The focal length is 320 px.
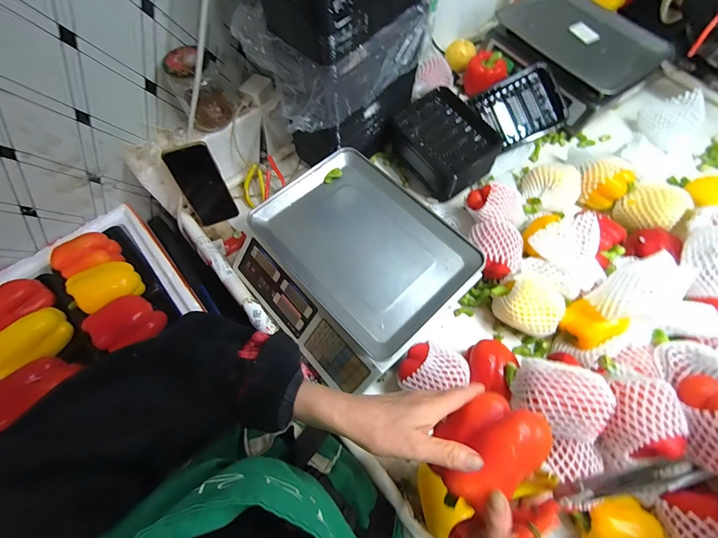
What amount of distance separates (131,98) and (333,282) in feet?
1.487

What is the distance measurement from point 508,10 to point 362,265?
72.4cm

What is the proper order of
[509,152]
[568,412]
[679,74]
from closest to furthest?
[568,412], [509,152], [679,74]

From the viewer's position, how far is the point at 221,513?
7.59 inches

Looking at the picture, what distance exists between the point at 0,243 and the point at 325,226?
0.557 m

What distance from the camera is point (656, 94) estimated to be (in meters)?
0.782

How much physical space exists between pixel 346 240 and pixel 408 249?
0.105m

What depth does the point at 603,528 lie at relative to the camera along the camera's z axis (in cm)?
40.6

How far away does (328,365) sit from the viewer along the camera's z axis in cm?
51.2

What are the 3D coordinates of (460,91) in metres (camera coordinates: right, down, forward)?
(0.253, -0.443, 0.794)

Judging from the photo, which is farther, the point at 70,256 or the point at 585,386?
the point at 70,256

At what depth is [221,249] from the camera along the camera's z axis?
0.627 meters

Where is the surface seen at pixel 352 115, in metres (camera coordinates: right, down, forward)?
(-0.011, -0.263, 0.547)

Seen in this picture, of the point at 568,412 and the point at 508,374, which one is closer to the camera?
the point at 568,412

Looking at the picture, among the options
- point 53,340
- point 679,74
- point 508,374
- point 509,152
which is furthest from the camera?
point 679,74

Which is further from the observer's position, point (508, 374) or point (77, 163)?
point (77, 163)

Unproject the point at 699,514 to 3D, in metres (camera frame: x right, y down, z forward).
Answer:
(0.402, 0.290, 0.376)

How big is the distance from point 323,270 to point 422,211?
0.198m

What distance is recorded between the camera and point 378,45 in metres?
0.481

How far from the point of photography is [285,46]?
448 millimetres

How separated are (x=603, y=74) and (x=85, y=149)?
0.996m

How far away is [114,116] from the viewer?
1.739 feet

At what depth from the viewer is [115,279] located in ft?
1.715
